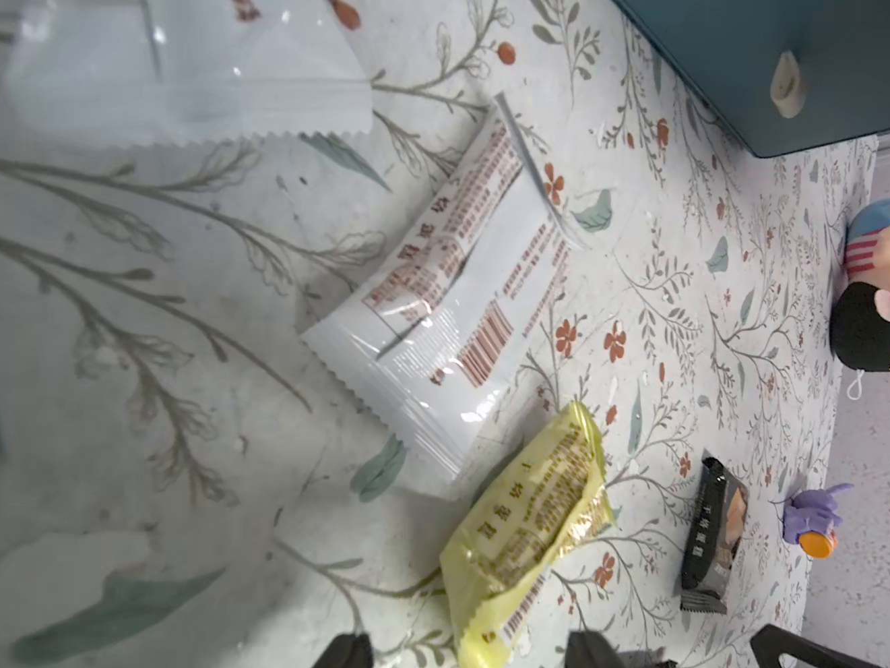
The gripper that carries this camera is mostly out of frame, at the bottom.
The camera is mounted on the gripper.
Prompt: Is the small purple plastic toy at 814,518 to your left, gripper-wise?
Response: no

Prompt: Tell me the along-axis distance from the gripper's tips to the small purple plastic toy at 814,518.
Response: 257 millimetres

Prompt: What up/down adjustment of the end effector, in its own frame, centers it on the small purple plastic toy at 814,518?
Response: 186 millimetres down

